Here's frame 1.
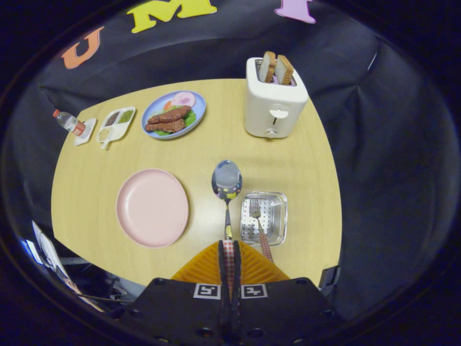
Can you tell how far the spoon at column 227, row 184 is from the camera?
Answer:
Roughly 6.9 in.
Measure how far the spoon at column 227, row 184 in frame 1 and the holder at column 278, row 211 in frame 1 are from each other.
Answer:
Roughly 7.6 in.
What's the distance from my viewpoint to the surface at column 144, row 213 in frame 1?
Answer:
13.0 in.
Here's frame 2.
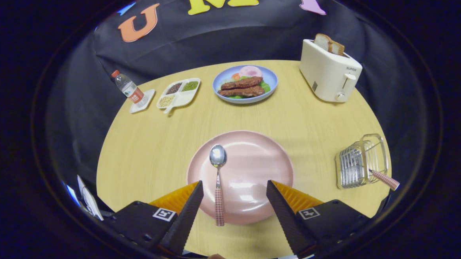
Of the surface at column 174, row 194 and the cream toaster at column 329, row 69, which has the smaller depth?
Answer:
Pretty sure it's the surface at column 174, row 194.
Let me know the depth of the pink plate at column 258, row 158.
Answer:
It's roughly 9.7 in from the lens.
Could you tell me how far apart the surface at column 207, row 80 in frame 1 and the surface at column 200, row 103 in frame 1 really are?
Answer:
7.2 in
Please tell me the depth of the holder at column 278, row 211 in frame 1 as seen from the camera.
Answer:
Its depth is about 12.3 in.
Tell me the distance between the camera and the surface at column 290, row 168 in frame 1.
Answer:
It's 14.8 in away.
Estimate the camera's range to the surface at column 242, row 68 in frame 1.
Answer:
19.7 in, roughly.
